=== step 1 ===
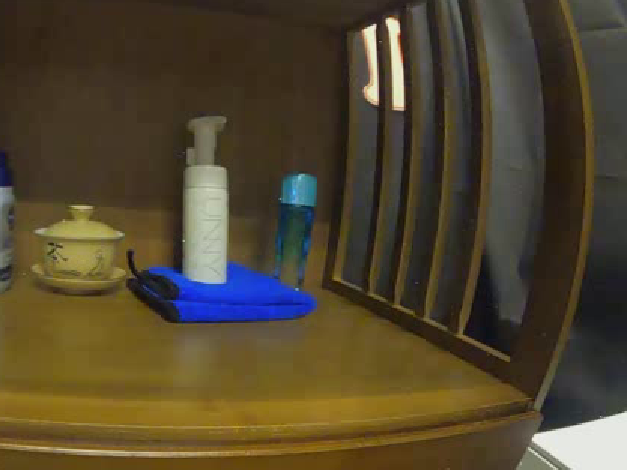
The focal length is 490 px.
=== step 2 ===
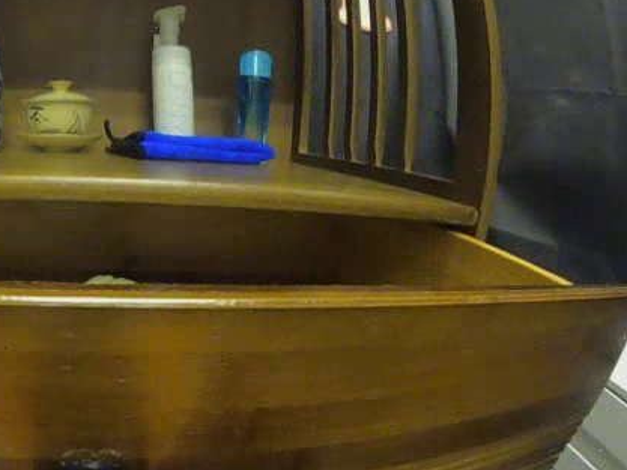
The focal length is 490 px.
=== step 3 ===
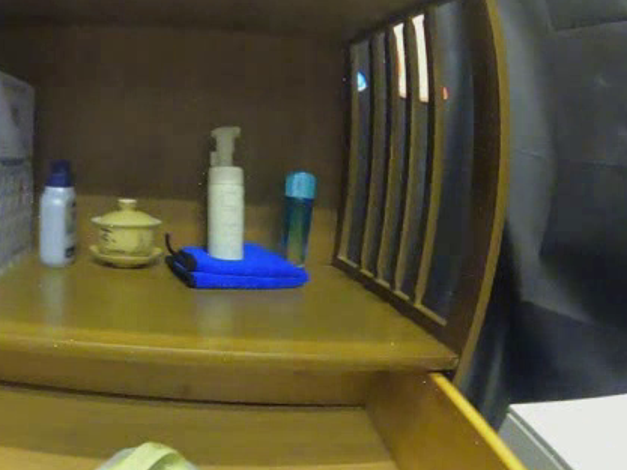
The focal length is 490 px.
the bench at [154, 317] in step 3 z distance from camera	15.5 inches.
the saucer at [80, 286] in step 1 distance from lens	15.0 inches.
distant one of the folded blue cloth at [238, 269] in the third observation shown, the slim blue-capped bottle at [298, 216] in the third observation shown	The slim blue-capped bottle.
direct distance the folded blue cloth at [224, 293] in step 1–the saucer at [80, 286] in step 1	4.9 inches.
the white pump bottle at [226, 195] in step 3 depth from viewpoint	23.3 inches.
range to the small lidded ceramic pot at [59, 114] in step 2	16.4 inches.
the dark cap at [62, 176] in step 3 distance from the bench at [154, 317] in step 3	9.3 inches.
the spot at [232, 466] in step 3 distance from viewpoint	14.6 inches.
